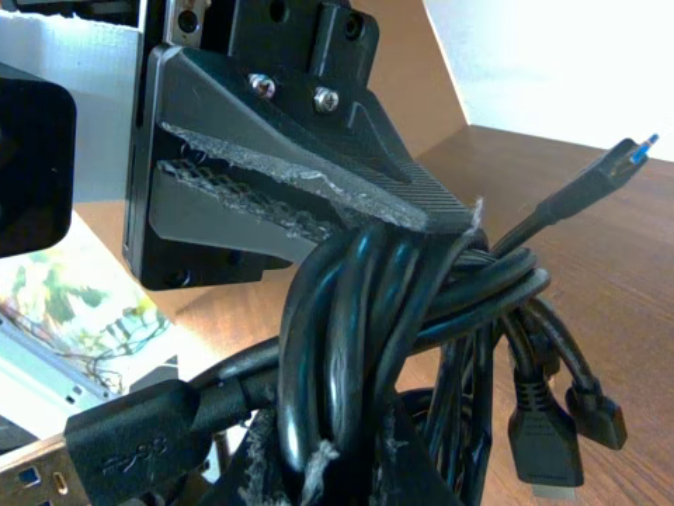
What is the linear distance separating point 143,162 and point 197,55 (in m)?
0.031

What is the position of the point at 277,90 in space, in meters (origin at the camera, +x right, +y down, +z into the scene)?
(-0.016, -0.043, 0.121)

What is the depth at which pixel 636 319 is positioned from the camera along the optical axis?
481mm

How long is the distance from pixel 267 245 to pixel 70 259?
2.520m

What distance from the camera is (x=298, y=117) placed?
0.124 m

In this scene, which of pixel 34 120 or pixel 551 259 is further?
pixel 551 259

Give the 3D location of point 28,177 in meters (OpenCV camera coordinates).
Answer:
(-0.072, -0.018, 0.105)

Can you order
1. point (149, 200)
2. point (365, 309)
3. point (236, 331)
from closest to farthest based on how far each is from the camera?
point (365, 309), point (149, 200), point (236, 331)

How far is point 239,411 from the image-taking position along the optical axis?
11.1cm

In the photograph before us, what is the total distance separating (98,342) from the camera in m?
2.435

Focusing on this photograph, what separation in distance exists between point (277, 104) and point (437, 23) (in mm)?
993

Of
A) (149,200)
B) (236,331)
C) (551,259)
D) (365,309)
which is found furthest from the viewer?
(236,331)

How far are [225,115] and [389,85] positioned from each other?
3.186 feet

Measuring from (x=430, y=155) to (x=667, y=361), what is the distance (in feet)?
2.322

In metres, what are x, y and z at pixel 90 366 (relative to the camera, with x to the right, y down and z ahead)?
(-1.320, 0.605, 2.422)

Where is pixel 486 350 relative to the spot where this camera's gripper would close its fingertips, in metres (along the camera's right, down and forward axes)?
(0.042, -0.007, 0.031)

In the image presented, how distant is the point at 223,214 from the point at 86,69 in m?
0.051

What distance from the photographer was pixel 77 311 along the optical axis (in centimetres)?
235.5

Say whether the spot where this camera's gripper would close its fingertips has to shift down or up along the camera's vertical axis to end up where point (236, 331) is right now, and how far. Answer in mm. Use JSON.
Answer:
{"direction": "down", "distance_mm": 105}

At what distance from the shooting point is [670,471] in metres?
0.362

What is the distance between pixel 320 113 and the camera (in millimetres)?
129

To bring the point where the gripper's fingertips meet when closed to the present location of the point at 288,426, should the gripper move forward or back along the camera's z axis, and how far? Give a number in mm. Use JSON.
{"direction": "back", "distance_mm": 25}

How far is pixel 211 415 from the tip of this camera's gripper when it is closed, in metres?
0.035

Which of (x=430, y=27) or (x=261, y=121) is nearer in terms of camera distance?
(x=261, y=121)

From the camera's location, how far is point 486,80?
0.938m

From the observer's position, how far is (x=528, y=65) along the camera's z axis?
2.640ft

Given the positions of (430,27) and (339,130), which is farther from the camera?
(430,27)
